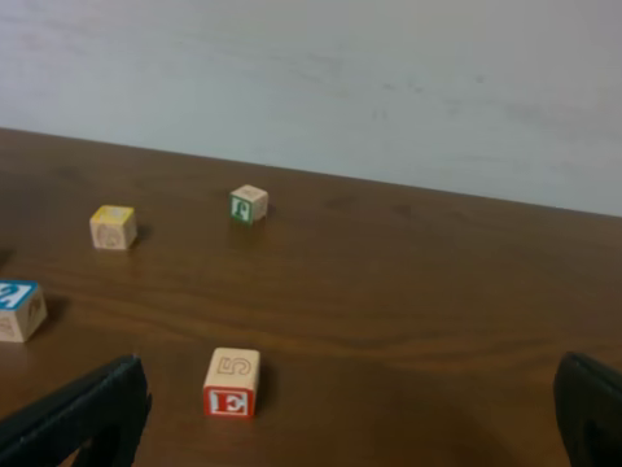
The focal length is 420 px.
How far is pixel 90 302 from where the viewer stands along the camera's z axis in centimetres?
34.9

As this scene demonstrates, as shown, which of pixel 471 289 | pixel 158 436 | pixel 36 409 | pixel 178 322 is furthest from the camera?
pixel 471 289

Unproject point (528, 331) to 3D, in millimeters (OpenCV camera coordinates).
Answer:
(200, 90, 371)

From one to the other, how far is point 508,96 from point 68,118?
63.7cm

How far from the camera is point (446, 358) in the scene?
33.3 cm

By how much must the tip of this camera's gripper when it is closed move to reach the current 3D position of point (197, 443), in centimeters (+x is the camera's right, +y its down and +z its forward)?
(-7.5, 9.1, 16.3)

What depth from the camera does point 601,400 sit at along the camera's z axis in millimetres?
71

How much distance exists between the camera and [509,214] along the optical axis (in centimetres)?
58.1

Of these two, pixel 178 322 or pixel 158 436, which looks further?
pixel 178 322

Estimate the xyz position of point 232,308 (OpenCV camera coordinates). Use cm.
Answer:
(-6.5, 6.3, 36.1)

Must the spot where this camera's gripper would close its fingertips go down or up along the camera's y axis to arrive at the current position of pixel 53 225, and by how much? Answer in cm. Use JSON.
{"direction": "up", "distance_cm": 4.3}

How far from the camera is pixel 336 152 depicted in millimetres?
625

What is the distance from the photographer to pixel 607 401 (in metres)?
0.069

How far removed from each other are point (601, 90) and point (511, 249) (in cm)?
27.0

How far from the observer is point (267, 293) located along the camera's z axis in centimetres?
38.0

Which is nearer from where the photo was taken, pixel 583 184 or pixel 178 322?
pixel 178 322

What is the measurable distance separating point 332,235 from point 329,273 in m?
0.072

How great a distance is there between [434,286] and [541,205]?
1.069 ft

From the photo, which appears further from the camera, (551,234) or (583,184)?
(583,184)

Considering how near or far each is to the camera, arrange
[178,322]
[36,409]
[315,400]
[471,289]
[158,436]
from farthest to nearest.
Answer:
[471,289]
[178,322]
[315,400]
[158,436]
[36,409]

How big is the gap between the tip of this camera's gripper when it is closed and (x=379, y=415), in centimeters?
21.3

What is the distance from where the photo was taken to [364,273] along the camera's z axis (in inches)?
16.63

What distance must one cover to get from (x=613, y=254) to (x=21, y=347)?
630 mm

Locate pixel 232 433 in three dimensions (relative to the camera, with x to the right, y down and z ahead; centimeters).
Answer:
(-4.8, 12.4, 26.4)

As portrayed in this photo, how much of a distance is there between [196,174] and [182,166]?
0.108 feet

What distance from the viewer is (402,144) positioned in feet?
1.996

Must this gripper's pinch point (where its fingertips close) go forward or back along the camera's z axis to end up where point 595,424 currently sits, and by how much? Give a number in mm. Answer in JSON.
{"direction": "back", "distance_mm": 22}
